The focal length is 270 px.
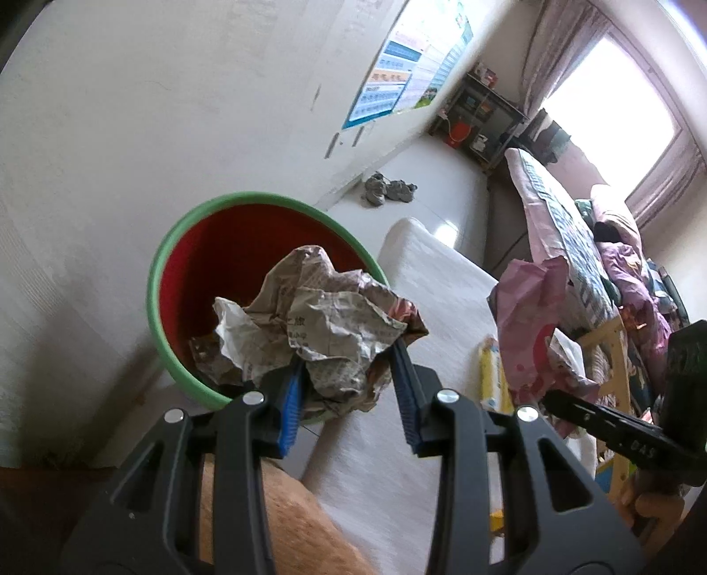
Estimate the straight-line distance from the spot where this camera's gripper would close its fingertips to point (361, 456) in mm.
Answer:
147

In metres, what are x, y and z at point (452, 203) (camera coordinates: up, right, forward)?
(0.455, 0.601, 1.520)

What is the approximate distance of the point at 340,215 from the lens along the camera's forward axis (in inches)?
41.55

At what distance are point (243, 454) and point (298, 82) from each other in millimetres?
484

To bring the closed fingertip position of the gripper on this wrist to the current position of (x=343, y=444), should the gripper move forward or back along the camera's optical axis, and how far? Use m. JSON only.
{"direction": "forward", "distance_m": 0.079}

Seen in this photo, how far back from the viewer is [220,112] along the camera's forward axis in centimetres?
27.4

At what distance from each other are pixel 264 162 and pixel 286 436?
0.493 meters

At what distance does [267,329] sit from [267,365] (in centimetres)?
1.6

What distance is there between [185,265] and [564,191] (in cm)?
245.2

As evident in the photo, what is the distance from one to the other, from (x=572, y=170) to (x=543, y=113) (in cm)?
68.2

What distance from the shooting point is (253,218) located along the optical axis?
30.1 cm

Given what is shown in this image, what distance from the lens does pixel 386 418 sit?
23.8cm

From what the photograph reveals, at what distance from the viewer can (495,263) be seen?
3.559 feet

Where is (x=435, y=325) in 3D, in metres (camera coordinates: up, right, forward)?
(-0.059, 0.105, 0.328)

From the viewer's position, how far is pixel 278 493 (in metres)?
0.136

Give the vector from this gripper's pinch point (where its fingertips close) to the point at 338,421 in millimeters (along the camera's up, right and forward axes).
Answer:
(-93, -12, 91)

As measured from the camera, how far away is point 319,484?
18.1cm

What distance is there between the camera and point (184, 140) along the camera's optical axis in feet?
0.839

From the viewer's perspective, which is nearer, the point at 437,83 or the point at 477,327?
the point at 477,327

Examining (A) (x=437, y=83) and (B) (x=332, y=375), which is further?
(A) (x=437, y=83)

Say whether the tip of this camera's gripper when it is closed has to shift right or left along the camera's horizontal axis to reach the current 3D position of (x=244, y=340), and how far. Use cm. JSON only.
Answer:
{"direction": "left", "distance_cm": 4.8}

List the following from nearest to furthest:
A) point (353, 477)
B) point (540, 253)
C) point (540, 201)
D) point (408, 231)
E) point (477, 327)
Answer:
1. point (353, 477)
2. point (477, 327)
3. point (408, 231)
4. point (540, 253)
5. point (540, 201)

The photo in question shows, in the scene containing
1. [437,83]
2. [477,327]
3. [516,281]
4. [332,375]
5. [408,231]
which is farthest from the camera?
[437,83]

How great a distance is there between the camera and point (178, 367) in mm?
169

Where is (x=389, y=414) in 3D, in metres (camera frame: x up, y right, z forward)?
(-0.132, 0.037, 0.241)

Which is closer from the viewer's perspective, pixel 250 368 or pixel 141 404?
pixel 250 368

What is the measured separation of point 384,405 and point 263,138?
1.421 feet
